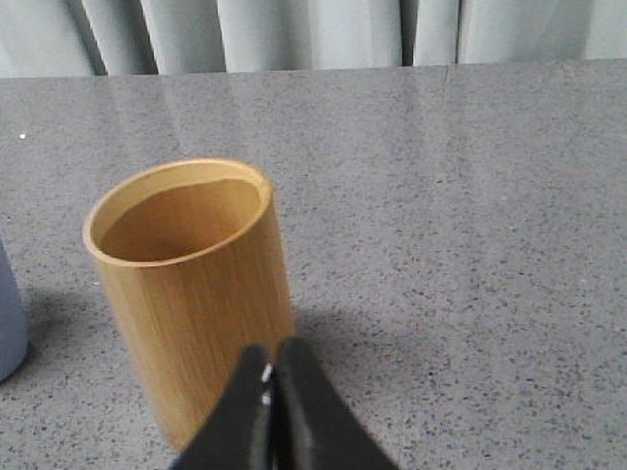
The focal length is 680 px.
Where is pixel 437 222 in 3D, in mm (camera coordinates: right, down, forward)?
(85, -9, 475)

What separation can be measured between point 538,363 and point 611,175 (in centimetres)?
19.1

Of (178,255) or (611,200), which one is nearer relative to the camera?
(178,255)

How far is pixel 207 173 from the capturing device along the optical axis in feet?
1.059

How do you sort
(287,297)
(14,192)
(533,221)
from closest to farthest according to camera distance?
(287,297)
(533,221)
(14,192)

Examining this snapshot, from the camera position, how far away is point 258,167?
56.3 centimetres

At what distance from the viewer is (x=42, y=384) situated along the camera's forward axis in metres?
0.391

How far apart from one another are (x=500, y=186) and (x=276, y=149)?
0.188 m

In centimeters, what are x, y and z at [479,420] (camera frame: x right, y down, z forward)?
(8.0, 9.0, 34.5)

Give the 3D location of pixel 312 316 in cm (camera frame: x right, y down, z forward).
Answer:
(-0.1, 4.9, 41.3)

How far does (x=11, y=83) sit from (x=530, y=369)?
664mm

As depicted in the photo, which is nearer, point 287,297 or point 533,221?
point 287,297

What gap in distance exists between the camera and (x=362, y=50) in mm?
686

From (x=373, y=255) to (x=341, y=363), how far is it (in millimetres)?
95

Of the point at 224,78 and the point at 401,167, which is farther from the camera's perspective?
the point at 224,78

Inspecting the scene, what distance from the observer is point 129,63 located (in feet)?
2.500

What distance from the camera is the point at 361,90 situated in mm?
650

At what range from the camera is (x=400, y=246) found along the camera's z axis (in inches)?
18.05

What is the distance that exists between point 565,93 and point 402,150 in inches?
6.19

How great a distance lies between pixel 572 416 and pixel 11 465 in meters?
0.280

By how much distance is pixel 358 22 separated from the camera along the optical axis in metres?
0.668

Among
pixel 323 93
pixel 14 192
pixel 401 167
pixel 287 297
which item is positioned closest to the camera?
pixel 287 297

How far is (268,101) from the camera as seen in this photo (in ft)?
2.154
